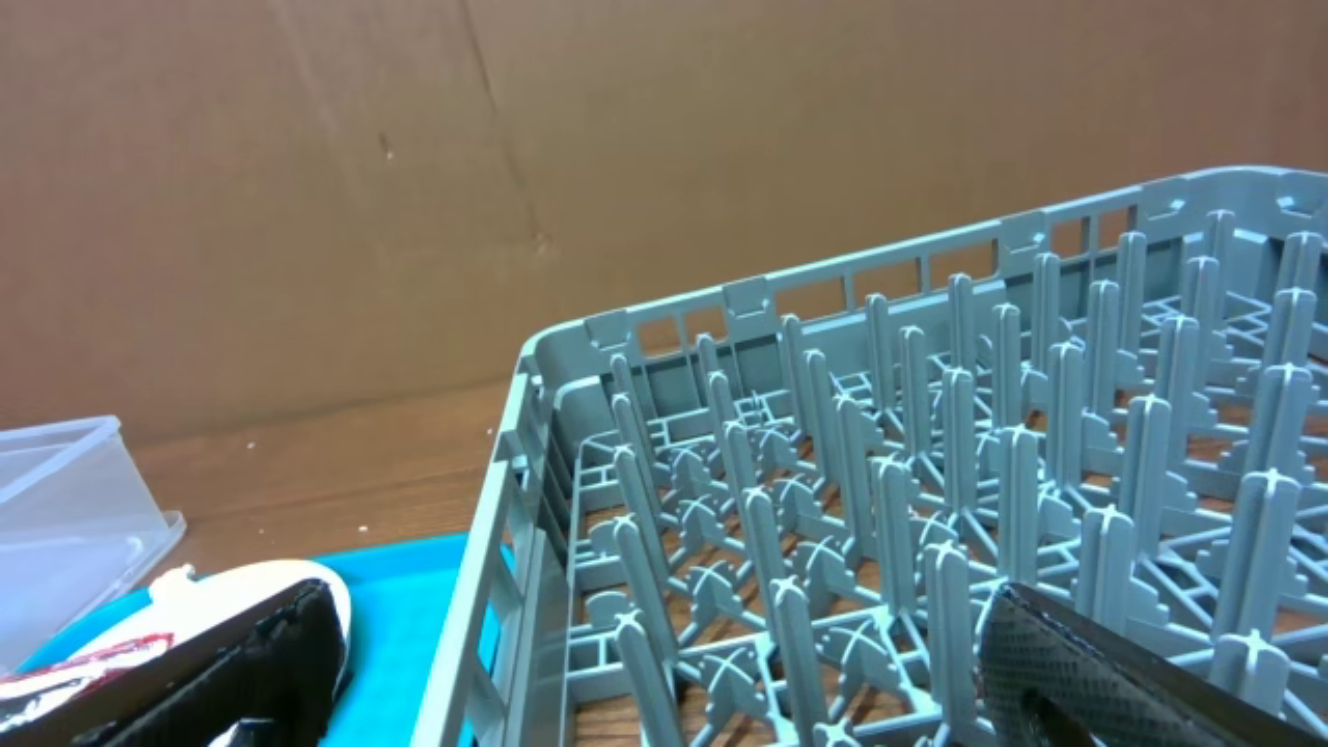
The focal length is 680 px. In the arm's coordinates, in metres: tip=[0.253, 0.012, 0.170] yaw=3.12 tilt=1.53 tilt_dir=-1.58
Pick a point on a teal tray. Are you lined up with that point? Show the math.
Teal tray: pixel (399, 577)
Going straight down, the gripper lands: below the picture
Error right in the picture ≈ -0.205 m
Error up in the picture ≈ 0.240 m
Picture right, in the arm's axes = (cos(yaw), sin(yaw)) = (cos(3.12), sin(3.12)) = (-1.000, 0.022)
Picture up, in the arm's axes = (-sin(yaw), cos(yaw)) = (-0.022, -1.000)
Move = error right × picture right + error up × picture up = -0.205 × (-1.000, 0.022) + 0.240 × (-0.022, -1.000) = (0.200, -0.245) m
New position = tip + move = (0.253, 0.012) + (0.200, -0.245) = (0.453, -0.233) m
Distance to move = √(0.200² + (-0.245)²) = 0.316 m
Lined up (within 0.02 m)? 0.316 ≥ 0.02, so no
